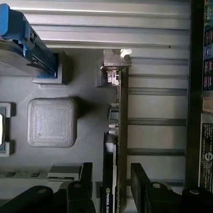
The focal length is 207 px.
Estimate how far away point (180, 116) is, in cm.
26.9
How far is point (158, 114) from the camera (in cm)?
26.9
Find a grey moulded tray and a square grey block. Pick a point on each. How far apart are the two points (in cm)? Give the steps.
Grey moulded tray: pixel (86, 83), depth ≈ 26.2 cm
Square grey block: pixel (52, 122), depth ≈ 12.0 cm
Gap across the image ≈ 3.0 cm
Depth gap = 26.2 - 12.0 = 14.2 cm
Distance = sqrt(gap across the image^2 + depth gap^2) = sqrt(3.0^2 + 14.2^2) = 14.5 cm
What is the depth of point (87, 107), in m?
0.261
